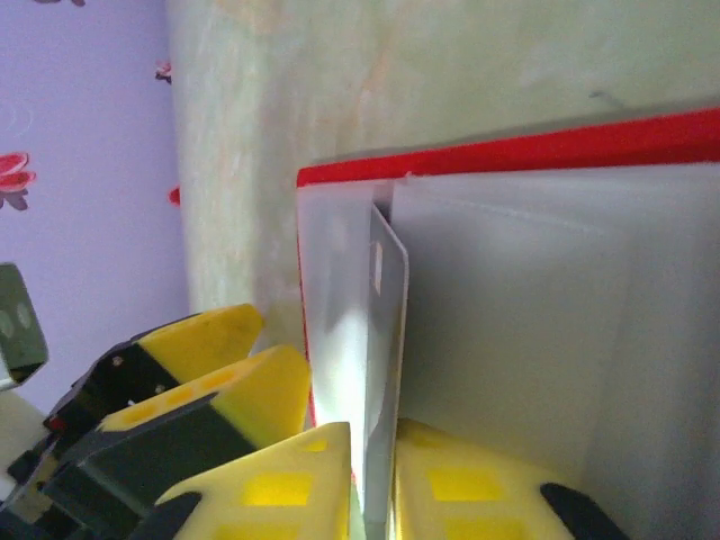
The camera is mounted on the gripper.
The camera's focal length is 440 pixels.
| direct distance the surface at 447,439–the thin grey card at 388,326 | 0.046 meters |
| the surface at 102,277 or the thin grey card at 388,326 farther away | the surface at 102,277 |
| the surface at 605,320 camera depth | 0.070 meters |
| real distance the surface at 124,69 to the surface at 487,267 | 0.669 meters |
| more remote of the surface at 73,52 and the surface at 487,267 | the surface at 73,52 |
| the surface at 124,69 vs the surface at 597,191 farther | the surface at 124,69 |
